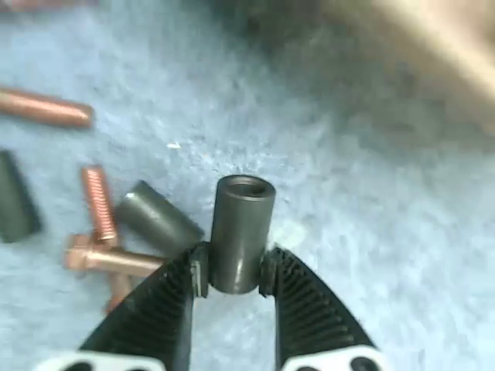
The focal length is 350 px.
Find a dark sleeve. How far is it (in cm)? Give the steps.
Pixel: (240, 227)
Opposite edges: (229, 293), (248, 175)
Apparent size = sqrt((248 - 229)**2 + (293 - 175)**2) = 120 px
Physical size ~ 3.9 cm
Depth = focal length * physical size / apparent size = 350 * 3.9 / 120 = 11.4 cm
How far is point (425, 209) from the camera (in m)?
0.15
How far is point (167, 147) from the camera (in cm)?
13.7
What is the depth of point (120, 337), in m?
0.08
